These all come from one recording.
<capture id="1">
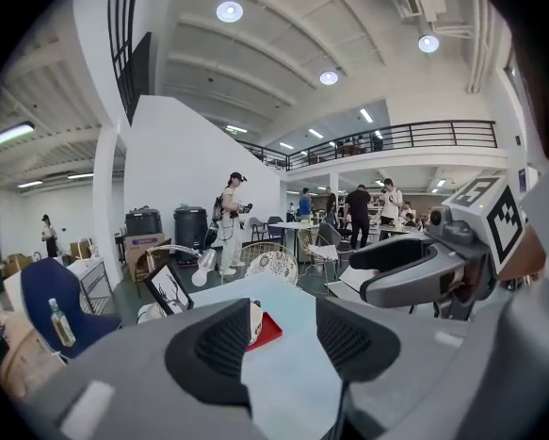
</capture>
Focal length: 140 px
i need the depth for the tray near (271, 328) approx. 0.36 metres
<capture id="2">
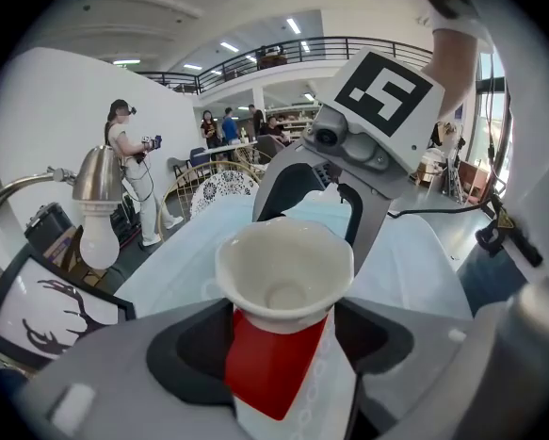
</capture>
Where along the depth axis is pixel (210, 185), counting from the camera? approx. 0.74 metres
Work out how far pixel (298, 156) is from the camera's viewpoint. approx. 0.14 metres
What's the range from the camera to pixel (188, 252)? approx. 0.27 metres
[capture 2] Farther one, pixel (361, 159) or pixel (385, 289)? pixel (385, 289)
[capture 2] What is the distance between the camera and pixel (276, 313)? approx. 0.08 metres
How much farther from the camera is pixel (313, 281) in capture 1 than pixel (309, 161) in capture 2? 1.73 metres
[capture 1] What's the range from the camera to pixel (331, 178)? approx. 4.48 metres
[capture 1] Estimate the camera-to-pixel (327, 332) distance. approx. 0.07 metres
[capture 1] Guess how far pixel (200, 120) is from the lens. approx. 2.76 metres
